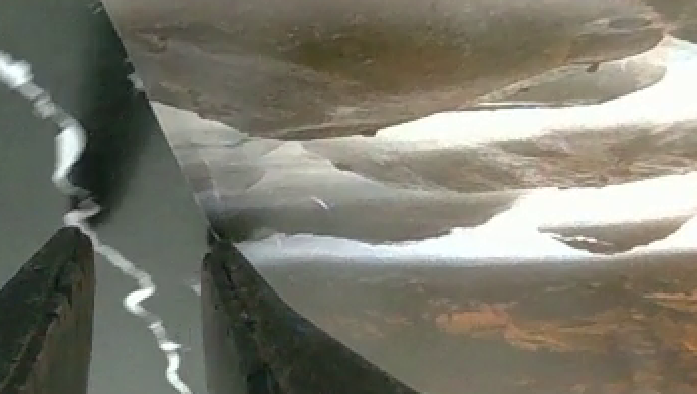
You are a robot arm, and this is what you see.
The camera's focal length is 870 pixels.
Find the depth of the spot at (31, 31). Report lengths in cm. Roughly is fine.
11 cm
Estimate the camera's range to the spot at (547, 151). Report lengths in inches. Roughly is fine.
5 in
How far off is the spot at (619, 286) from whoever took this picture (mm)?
161 mm
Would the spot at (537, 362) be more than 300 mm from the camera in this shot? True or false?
false
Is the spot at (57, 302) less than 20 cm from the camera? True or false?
true
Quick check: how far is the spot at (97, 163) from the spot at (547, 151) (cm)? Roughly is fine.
7 cm
